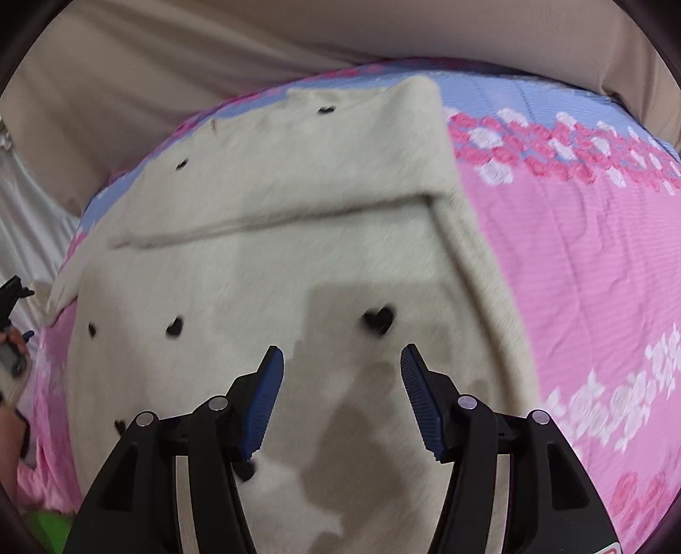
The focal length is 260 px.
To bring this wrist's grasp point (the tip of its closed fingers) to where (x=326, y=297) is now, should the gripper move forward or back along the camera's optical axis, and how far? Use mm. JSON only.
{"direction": "forward", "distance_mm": 34}

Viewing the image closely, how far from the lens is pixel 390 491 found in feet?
0.352

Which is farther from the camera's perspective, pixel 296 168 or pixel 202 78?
pixel 202 78

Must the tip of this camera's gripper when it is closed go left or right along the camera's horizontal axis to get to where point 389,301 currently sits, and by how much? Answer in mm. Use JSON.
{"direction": "right", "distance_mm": 25}

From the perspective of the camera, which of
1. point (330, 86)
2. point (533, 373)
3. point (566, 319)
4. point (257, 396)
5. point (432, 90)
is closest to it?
point (257, 396)

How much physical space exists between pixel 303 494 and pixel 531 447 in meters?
0.121

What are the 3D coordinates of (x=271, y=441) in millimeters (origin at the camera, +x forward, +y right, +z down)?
(131, -42, 89)

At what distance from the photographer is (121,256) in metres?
0.240

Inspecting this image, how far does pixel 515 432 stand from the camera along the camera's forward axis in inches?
2.56

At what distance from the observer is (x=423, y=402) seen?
0.085 meters

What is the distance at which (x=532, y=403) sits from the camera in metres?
0.103

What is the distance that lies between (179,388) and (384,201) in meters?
0.199

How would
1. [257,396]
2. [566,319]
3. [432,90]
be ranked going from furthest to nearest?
1. [432,90]
2. [566,319]
3. [257,396]

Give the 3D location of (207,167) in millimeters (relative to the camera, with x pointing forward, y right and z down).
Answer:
(259, -159, -139)

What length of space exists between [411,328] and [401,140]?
5.96 inches

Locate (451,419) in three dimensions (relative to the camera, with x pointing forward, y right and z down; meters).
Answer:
(0.072, 0.034, 0.042)

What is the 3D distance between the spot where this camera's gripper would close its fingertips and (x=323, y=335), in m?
0.029

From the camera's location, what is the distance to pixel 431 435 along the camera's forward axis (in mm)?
73

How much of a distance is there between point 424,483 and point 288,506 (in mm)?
77

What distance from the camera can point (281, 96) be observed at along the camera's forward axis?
36.2cm

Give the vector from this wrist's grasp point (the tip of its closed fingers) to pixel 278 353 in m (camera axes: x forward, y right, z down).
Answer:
(-0.020, -0.029, -0.008)

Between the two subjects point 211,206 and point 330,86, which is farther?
point 330,86

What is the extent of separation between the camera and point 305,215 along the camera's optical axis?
0.632 feet

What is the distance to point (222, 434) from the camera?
6.5 centimetres

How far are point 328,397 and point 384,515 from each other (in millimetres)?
76

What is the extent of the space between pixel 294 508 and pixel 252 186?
24.7cm

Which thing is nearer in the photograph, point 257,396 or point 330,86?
point 257,396
